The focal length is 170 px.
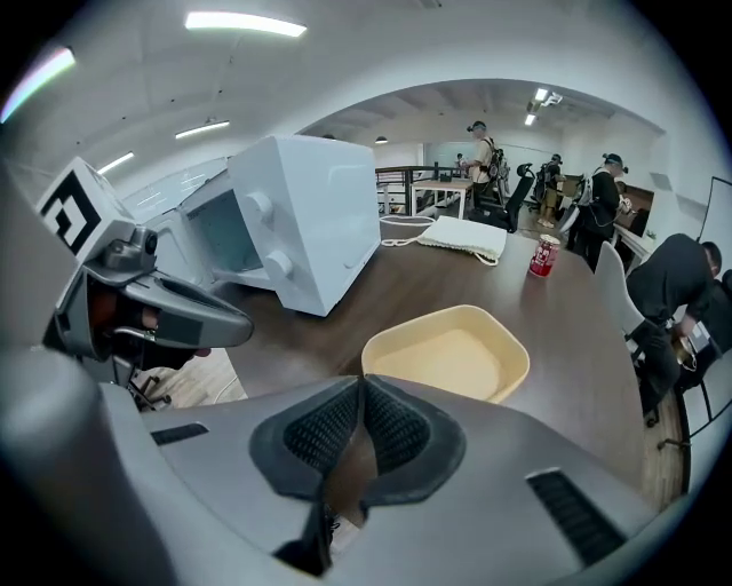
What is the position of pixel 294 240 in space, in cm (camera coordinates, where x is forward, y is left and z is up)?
(18.6, 7.9, 5.7)

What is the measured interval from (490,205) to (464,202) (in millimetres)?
409

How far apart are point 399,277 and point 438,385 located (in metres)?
0.226

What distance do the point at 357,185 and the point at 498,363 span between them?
1.128 ft

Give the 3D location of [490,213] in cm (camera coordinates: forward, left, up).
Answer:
(165.3, -147.3, 90.1)

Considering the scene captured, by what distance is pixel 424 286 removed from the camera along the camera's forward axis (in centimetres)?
31.2

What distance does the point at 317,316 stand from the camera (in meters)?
0.283

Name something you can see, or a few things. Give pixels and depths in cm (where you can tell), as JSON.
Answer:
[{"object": "folded white cloth", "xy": [463, 237], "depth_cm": 42.8}, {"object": "white microwave", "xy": [303, 219], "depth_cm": 17.9}, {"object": "empty pale-yellow food container", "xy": [448, 351], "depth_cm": 18.4}, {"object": "red can", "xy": [546, 255]}]

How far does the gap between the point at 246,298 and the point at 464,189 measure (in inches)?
95.03

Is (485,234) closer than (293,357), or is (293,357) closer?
(293,357)

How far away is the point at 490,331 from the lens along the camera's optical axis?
17.4cm

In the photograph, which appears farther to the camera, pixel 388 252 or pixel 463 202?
pixel 463 202

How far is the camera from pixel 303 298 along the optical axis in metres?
0.245

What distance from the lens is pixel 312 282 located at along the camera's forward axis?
0.218 metres

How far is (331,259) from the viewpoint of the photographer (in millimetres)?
244

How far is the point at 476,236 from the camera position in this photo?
16.93 inches

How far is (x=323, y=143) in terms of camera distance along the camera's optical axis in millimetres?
182

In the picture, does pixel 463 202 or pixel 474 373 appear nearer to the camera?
pixel 474 373
